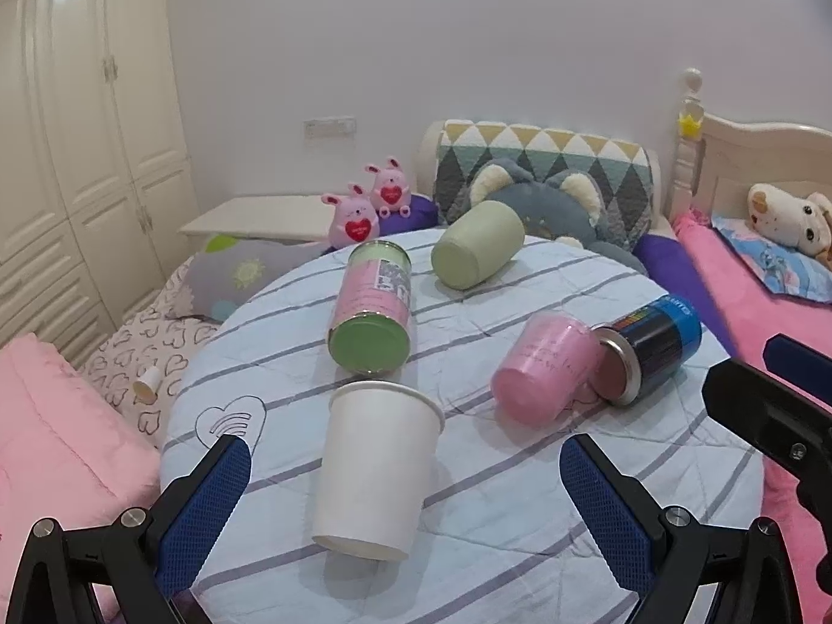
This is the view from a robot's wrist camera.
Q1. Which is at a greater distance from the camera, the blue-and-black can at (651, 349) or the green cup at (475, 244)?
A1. green cup

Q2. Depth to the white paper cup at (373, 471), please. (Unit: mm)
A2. 175

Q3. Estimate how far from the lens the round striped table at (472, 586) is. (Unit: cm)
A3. 16.9

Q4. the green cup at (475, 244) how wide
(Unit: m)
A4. 0.072

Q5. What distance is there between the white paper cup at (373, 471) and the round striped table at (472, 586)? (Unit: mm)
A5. 90

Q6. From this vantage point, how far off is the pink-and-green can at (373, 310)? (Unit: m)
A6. 0.277

